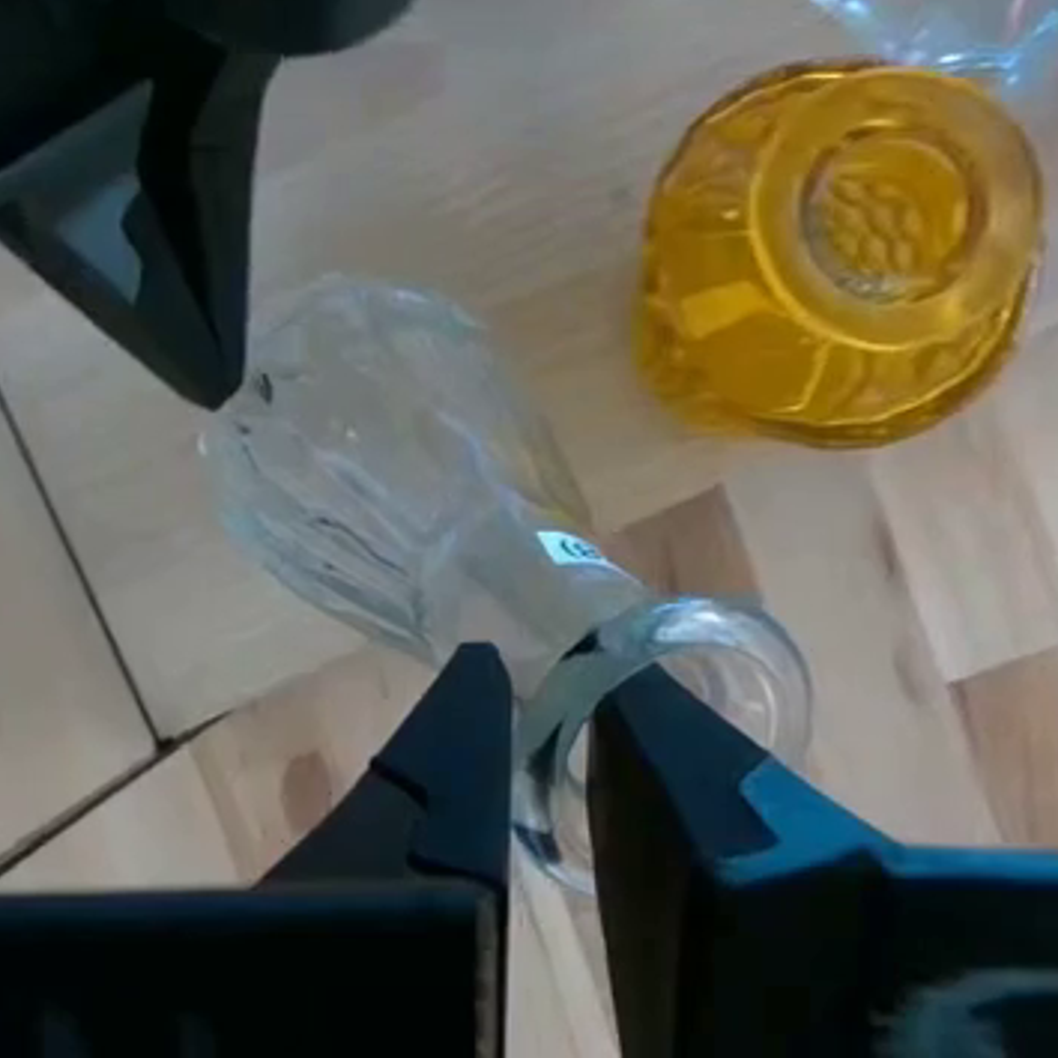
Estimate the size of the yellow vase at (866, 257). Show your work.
Real span ≈ 6.6 cm
Edges: (647, 231), (1036, 277)
Span in pixels = √((1036 - 647)² + (277 - 231)²) = 392 px
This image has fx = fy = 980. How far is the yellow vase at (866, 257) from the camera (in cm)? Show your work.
Depth = focal length · real span / span in pixels = 980 · 6.6 / 392 = 16.5 cm
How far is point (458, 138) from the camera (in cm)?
25.9
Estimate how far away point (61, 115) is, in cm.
11.9
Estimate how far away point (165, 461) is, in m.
0.263
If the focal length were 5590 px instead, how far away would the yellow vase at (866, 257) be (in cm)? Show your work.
Depth = focal length · real span / span in pixels = 5590 · 6.6 / 392 = 94.1 cm
